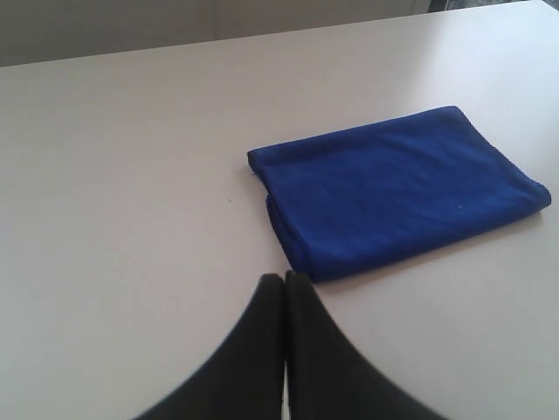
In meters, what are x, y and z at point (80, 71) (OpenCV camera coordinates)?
(-0.295, -0.178, 0.648)

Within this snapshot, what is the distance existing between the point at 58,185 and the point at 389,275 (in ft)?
1.206

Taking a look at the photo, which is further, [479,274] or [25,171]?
[25,171]

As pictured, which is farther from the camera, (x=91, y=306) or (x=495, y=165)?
(x=495, y=165)

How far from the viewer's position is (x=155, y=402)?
33.1 cm

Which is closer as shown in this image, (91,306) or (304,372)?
(304,372)

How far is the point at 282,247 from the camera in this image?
0.434m

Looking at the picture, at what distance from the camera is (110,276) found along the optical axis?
0.404 m

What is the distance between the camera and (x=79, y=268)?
16.09 inches

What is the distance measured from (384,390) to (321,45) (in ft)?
2.373

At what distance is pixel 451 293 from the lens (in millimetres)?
405

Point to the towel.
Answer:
[397,192]

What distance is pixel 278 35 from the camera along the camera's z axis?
2.466 ft

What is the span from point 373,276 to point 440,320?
69 mm

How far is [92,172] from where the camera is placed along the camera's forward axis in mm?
496

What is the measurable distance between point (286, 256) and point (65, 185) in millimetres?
260

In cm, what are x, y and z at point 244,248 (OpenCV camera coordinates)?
(-3.4, 5.8, 43.2)

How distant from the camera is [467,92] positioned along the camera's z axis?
647 millimetres
